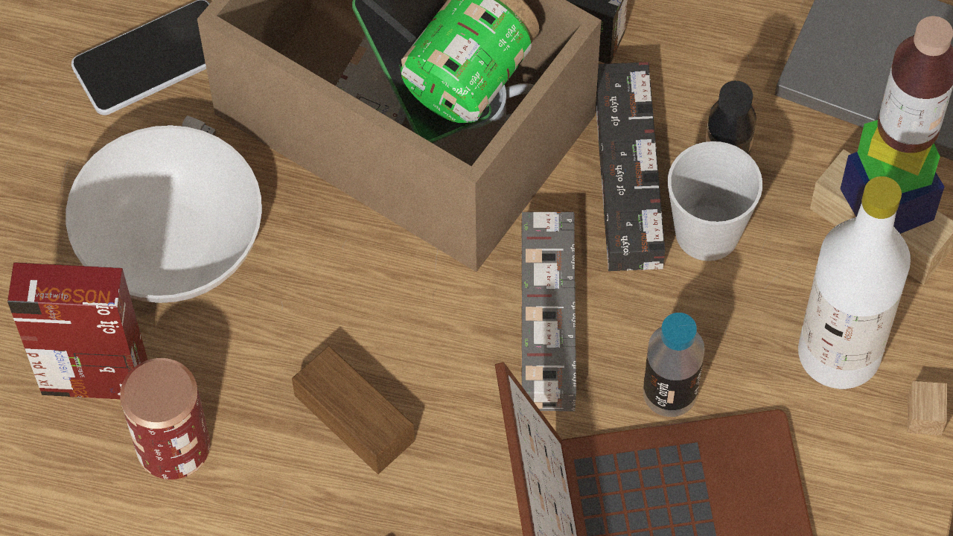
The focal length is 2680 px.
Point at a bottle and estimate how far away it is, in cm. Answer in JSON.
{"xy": [673, 366], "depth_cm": 231.5}
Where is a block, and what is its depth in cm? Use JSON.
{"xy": [354, 409], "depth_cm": 236.3}
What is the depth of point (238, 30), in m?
2.389
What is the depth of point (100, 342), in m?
2.307
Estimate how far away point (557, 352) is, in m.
2.388
